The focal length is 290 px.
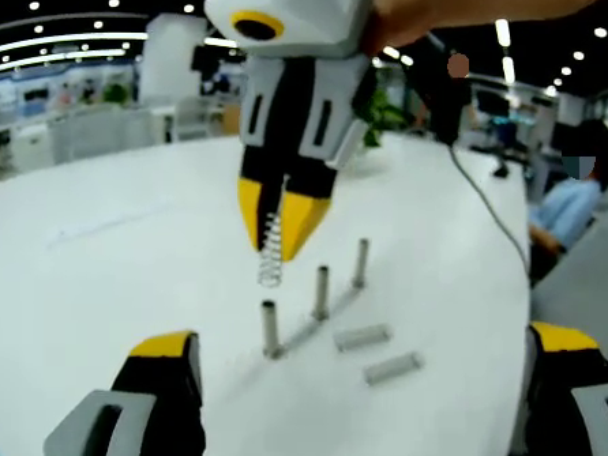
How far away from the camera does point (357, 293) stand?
317mm

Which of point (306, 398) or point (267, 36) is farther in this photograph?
point (306, 398)

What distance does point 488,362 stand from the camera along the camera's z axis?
209mm

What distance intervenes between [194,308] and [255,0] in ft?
0.881

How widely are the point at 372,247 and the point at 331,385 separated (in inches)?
9.69

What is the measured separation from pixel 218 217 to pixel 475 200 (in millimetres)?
607

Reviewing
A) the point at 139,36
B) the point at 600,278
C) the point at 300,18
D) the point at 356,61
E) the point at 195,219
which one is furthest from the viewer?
the point at 139,36

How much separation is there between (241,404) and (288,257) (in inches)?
4.72

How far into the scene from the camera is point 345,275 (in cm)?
34.9

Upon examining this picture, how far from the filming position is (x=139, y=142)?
3.334ft

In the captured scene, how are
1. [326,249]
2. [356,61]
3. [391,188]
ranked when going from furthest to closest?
[391,188] → [326,249] → [356,61]

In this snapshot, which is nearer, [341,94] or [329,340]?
[341,94]

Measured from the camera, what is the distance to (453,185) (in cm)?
76.9

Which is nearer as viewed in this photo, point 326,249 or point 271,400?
point 271,400

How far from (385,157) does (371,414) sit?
40.01 inches

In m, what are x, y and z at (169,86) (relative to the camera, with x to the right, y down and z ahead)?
(-2.547, -2.423, 4.394)

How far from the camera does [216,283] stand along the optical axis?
1.041ft

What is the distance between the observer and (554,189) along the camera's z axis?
0.825m

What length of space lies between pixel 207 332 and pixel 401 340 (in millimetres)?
180

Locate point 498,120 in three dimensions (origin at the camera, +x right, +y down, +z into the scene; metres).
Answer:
(2.878, -1.598, 3.414)

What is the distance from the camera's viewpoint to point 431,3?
0.449 ft

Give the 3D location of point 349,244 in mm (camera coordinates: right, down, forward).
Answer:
(66, 24, 420)

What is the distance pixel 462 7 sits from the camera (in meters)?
0.141
